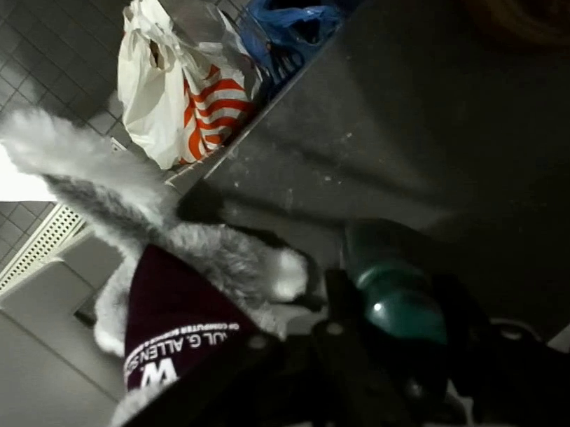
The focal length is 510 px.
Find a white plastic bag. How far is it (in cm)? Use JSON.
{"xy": [190, 79], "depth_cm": 91.4}
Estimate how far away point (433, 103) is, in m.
0.260
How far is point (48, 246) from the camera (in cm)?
116.9
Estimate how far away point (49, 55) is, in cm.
107.2
